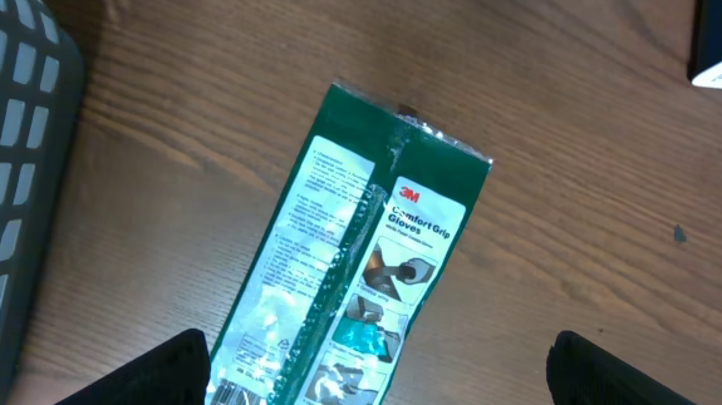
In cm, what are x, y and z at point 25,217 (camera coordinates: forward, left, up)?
(27.2, 21.9, -1.0)

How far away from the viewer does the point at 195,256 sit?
316 millimetres

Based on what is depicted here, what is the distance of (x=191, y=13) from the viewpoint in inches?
12.24

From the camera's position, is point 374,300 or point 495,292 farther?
point 495,292

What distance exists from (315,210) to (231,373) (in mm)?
138

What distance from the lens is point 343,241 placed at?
1.005 feet

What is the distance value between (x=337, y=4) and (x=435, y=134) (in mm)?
125

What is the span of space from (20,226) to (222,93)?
15.7cm

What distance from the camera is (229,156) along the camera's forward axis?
0.315 m

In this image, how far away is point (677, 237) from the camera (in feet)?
1.083

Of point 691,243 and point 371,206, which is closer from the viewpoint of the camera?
point 371,206

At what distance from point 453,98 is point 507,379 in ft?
0.766

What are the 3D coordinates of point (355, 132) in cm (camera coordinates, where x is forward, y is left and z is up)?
(31.0, 0.3, 5.3)

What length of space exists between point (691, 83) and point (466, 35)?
0.636 ft

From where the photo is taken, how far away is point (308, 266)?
307 mm

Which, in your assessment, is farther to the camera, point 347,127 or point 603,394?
point 347,127

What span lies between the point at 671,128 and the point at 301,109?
0.994ft

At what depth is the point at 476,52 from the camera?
319mm

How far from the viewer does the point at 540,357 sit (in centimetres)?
32.9

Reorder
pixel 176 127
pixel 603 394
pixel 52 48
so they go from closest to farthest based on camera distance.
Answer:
pixel 603 394
pixel 52 48
pixel 176 127

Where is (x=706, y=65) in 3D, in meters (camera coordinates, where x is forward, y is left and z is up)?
(0.308, -0.271, 0.107)

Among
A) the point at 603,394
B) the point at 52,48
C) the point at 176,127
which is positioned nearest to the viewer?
the point at 603,394

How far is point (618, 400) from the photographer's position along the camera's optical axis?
6.7 centimetres
